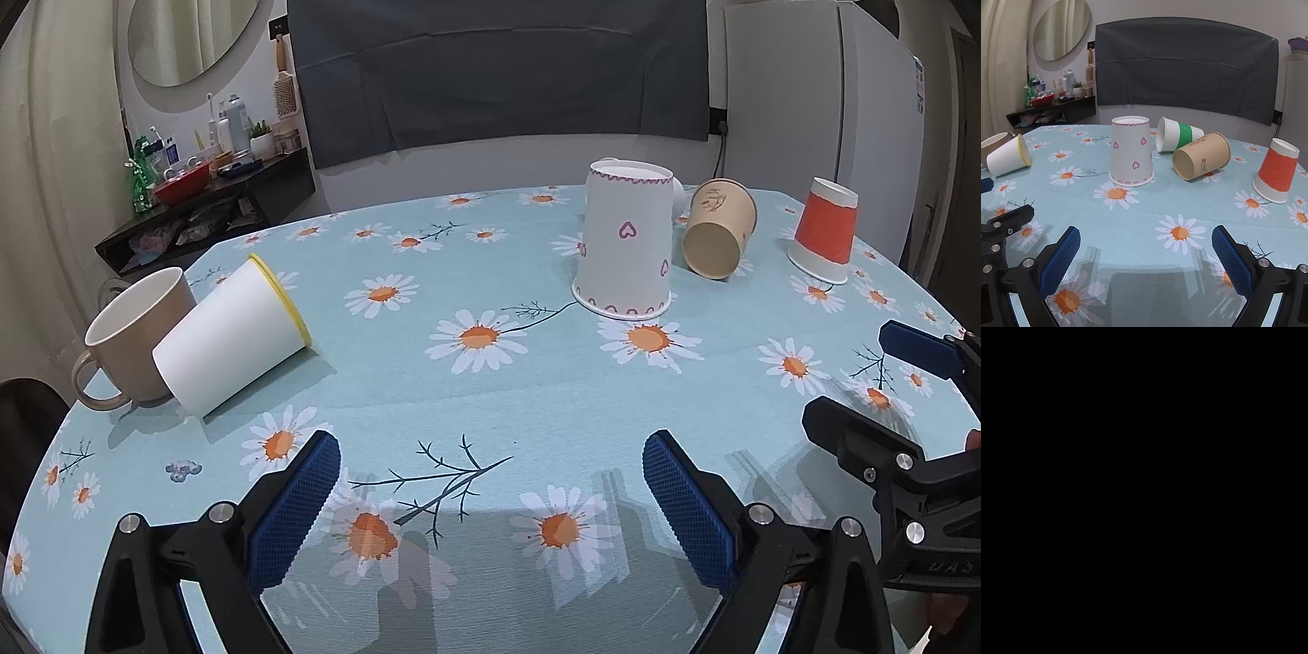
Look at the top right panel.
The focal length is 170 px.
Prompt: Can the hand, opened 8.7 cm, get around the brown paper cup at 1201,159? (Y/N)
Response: Y

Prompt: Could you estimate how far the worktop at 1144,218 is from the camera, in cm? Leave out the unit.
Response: 19.3

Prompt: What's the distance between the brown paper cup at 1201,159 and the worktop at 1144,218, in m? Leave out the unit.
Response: 0.122

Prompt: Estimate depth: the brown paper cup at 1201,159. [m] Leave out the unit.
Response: 0.237

